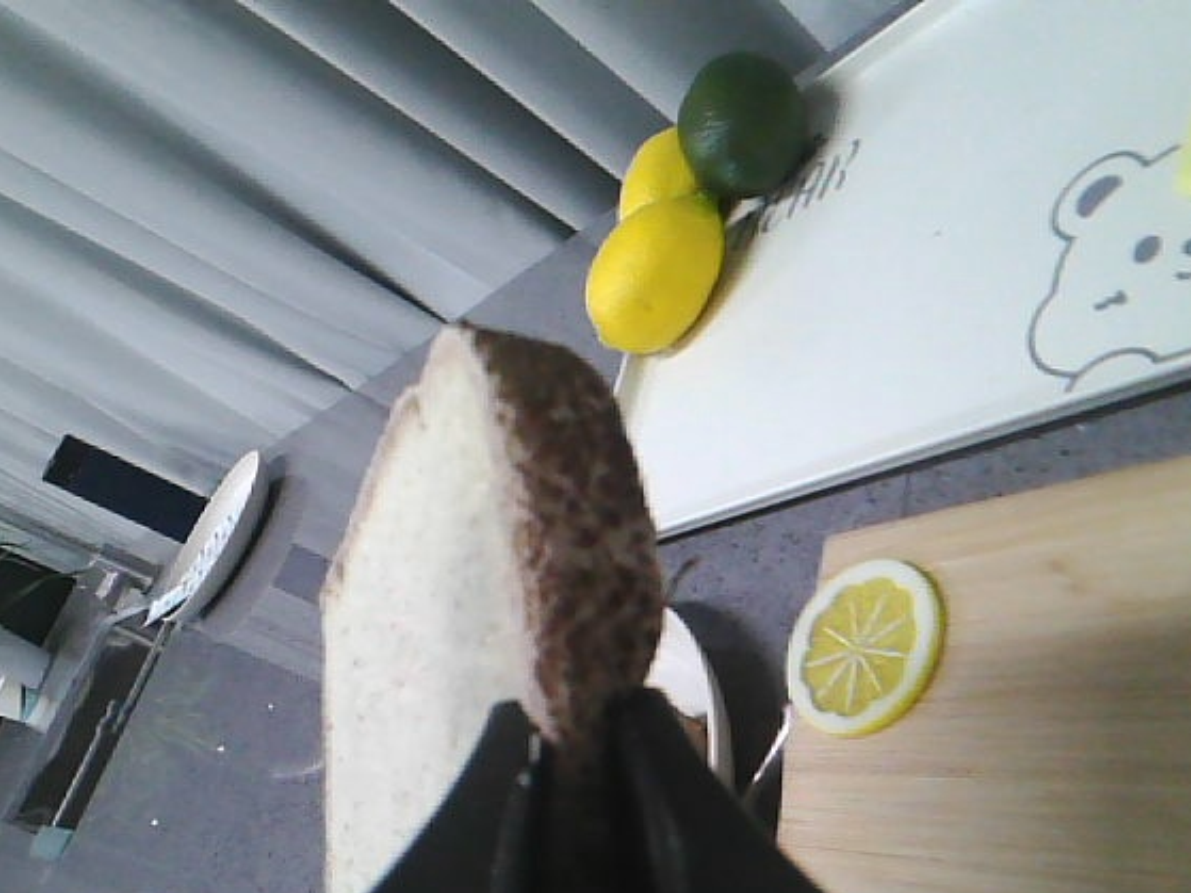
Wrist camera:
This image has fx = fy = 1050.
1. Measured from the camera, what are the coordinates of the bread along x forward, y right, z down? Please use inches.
(4.7, -0.3, 0.4)
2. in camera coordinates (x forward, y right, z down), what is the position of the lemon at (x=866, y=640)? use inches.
(12.7, 3.6, 1.9)
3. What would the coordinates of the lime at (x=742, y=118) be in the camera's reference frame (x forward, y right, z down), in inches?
(20.1, 3.3, -7.0)
